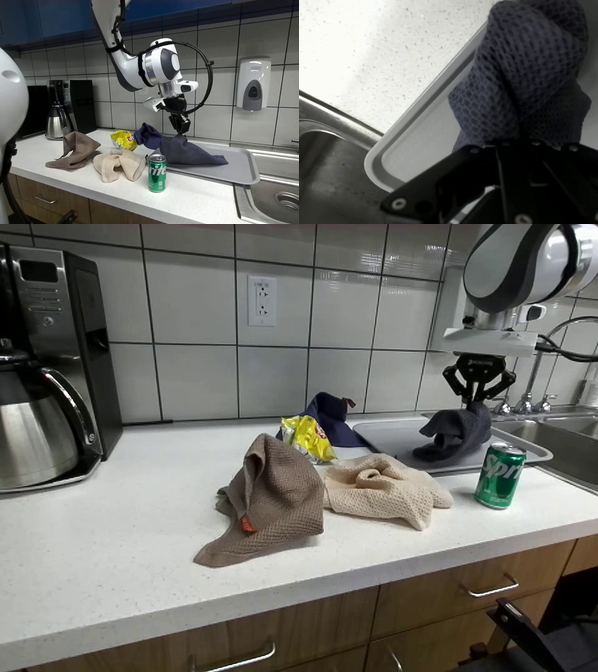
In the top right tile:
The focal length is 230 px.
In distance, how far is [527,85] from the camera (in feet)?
0.416

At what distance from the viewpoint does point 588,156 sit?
0.351 feet

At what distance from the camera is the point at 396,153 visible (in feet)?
1.138

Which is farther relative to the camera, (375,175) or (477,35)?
(375,175)

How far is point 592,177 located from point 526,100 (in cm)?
5.3

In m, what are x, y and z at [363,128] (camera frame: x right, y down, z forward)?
(-0.120, 0.024, 0.334)

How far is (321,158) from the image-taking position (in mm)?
551

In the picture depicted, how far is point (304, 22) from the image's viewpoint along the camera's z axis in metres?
0.255

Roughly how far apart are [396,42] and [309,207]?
542mm

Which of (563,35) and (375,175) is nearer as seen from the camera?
(563,35)

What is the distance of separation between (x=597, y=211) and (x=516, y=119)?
6.8 centimetres

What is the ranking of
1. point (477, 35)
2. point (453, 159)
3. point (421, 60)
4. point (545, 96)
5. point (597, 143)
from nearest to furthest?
point (453, 159) < point (545, 96) < point (477, 35) < point (421, 60) < point (597, 143)

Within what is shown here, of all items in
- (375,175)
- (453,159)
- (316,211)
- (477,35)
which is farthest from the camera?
(316,211)

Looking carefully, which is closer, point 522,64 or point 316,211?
point 522,64

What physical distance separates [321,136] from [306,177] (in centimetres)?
16.7

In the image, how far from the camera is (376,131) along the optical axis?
336 millimetres

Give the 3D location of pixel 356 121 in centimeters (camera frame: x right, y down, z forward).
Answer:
(-12.6, 1.3, 32.8)

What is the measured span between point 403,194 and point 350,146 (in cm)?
48.5

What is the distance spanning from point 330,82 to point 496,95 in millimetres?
243

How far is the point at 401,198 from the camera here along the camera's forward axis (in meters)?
0.089

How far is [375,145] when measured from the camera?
12.71 inches

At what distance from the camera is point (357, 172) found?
584 mm

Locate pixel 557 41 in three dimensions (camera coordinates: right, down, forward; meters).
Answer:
(0.057, -0.037, 0.114)
